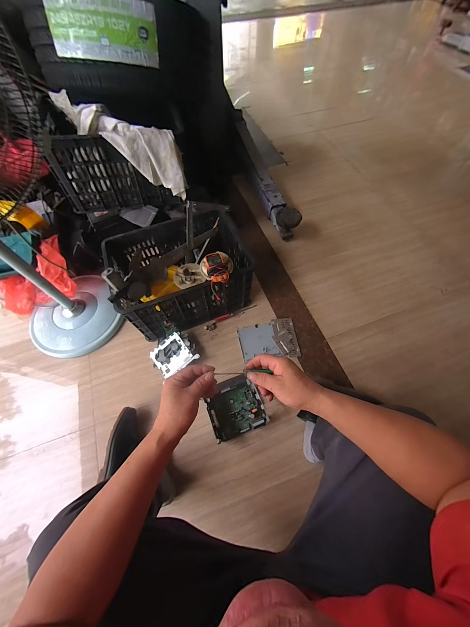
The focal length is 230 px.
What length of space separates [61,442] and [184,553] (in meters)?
0.631

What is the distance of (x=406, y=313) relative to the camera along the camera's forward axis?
1.035 m

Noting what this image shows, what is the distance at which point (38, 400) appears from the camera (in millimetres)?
867

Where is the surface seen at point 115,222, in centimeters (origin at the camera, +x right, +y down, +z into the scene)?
(-57.3, -43.7, 110.3)

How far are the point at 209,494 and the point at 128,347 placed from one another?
621 mm

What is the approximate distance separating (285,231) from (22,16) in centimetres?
128.1

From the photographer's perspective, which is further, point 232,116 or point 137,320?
point 232,116

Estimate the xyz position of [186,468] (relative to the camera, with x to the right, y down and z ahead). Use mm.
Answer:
(-162, 517, 771)

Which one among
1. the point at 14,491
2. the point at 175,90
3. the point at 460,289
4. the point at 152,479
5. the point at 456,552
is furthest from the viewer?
the point at 460,289

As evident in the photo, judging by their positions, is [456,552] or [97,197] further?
[97,197]

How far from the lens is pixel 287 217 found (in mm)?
1092

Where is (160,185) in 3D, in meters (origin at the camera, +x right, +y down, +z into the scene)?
(-0.306, -0.522, 0.939)

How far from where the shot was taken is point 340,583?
38.8cm

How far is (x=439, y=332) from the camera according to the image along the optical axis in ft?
3.190

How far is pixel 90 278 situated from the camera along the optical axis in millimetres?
1099

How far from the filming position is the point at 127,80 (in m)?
0.810

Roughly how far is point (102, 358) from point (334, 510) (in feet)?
3.005

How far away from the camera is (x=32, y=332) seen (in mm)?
973

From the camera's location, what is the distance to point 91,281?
1.094 meters

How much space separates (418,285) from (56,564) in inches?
56.83

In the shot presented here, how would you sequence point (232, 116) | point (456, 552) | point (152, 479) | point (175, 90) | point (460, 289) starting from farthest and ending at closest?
point (232, 116)
point (460, 289)
point (175, 90)
point (152, 479)
point (456, 552)

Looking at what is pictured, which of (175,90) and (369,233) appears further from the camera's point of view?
(369,233)

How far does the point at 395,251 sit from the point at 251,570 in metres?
1.370
